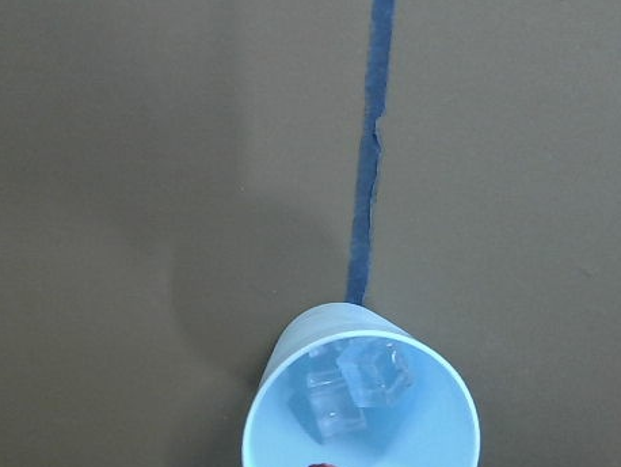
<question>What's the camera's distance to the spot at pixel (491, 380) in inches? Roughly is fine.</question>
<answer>12 inches.</answer>
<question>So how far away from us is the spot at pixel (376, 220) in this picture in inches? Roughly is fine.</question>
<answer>11 inches.</answer>
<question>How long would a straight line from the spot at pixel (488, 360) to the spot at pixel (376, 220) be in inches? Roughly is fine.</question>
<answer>3 inches.</answer>
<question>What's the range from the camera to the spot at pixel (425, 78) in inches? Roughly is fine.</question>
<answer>11 inches.</answer>
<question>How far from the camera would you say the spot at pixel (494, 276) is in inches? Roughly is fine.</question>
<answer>11 inches.</answer>
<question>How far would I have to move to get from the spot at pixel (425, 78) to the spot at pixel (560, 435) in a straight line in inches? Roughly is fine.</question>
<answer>7 inches.</answer>
